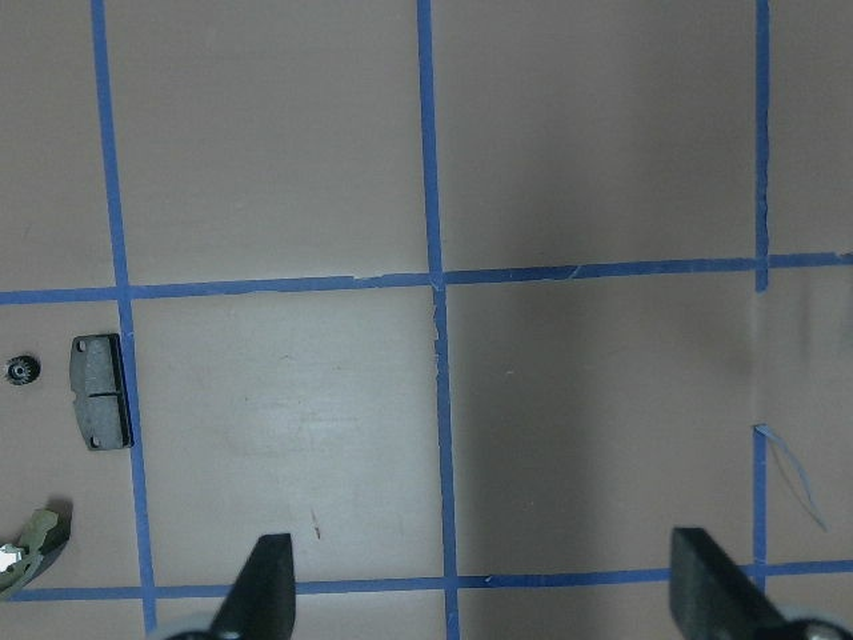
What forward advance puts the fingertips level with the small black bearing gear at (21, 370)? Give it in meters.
Approx. 0.308 meters.

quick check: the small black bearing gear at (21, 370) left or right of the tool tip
For the small black bearing gear at (21, 370), it's left.

